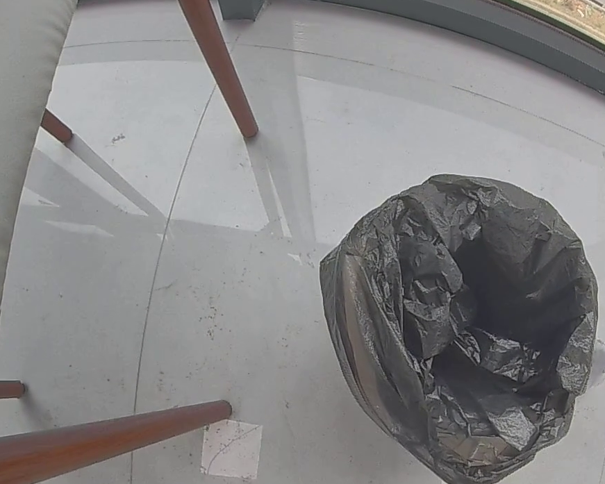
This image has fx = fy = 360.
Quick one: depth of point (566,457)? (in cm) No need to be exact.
roughly 41 centimeters

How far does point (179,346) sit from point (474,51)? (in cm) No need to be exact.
roughly 73 centimeters

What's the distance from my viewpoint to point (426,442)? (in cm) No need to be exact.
roughly 22 centimeters

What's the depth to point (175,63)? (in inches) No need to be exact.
roughly 26 inches

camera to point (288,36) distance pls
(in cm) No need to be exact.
roughly 66 centimeters

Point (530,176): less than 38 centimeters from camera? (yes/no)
no

